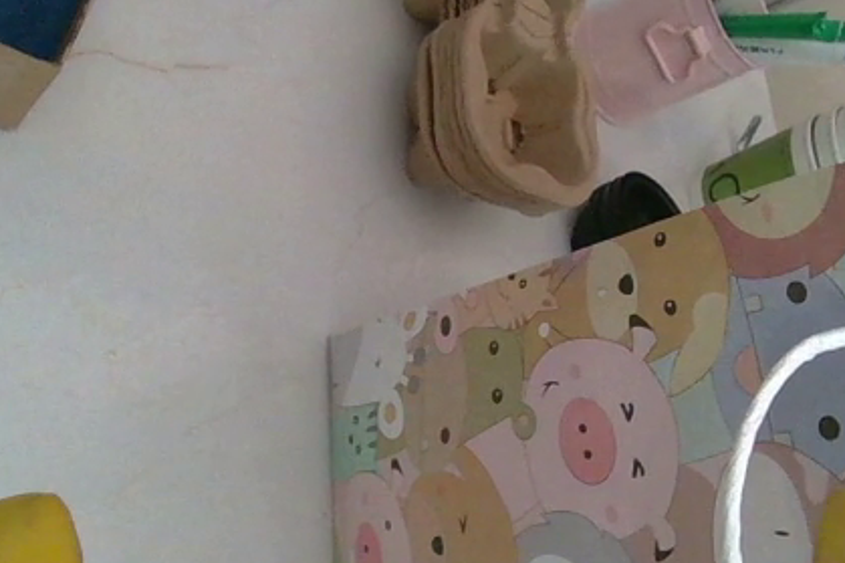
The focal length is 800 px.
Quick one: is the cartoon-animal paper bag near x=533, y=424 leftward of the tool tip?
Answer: No.
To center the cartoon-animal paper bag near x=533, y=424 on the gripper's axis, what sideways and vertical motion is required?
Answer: 3.2 cm right and 10.3 cm down.
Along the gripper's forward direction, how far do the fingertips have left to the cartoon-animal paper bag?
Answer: 14.7 cm.
